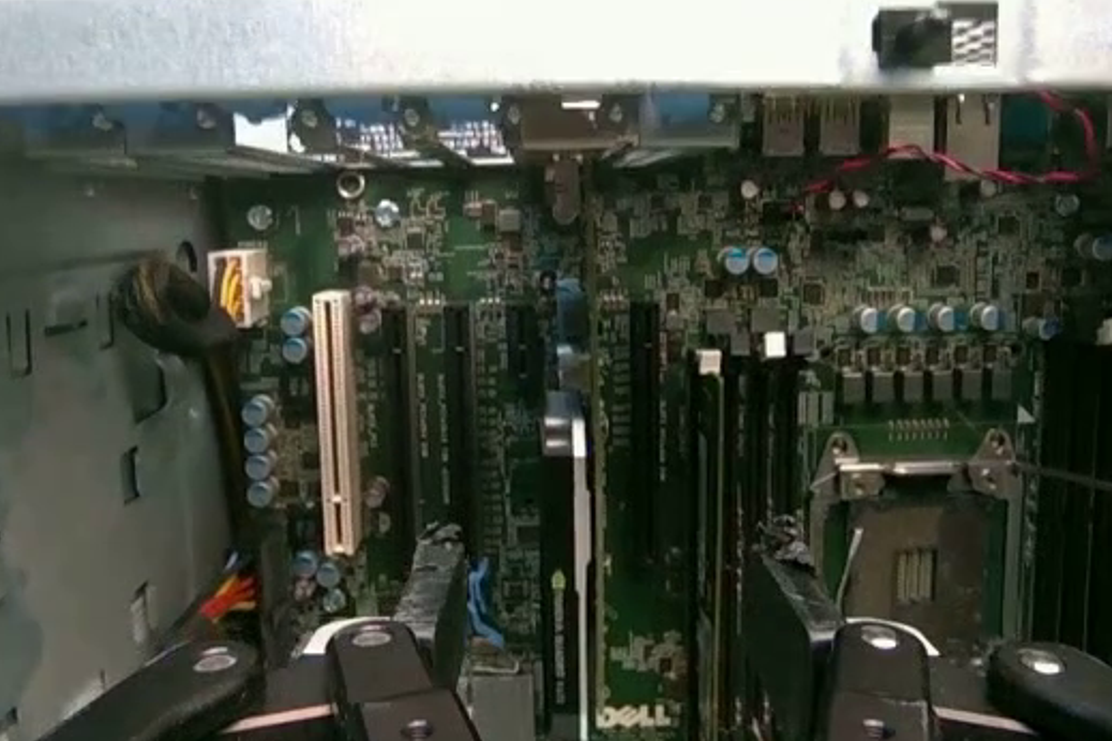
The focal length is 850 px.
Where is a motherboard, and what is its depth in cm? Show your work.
Pixel: (714, 360)
Edge pixels: (245, 453), (1037, 434)
Size in pixels = sqrt((1037 - 245)^2 + (453 - 434)^2) = 792 px
Real size: about 27.1 cm
Distance from the camera = focal length * real size / size in pixels = 850 * 27.1 / 792 = 29.1 cm
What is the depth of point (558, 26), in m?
0.128
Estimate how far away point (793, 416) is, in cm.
28.4
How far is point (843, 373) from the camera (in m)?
0.285
